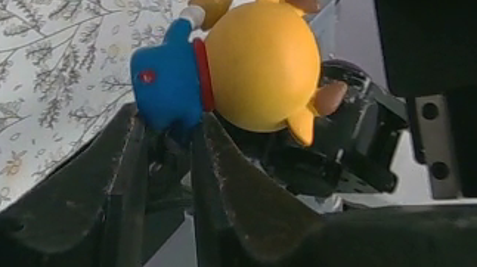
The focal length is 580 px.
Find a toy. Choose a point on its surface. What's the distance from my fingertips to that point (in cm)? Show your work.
Where the fingertips would meet: at (167, 119), depth ~ 14.9 cm
Toy: at (251, 73), depth ~ 12.0 cm
Ahead = object depth - fingertip depth = 12.0 - 14.9 = -2.9 cm
Right of the fingertips ~ 1.8 cm
Down from the fingertips ~ -1.3 cm
Distance = sqrt(ahead**2 + right**2 + down**2) = sqrt((-2.9)**2 + 1.8**2 + (-1.3)**2) = 3.7 cm
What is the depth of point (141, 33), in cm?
38.9
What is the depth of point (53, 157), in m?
0.339
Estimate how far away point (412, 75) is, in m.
0.195
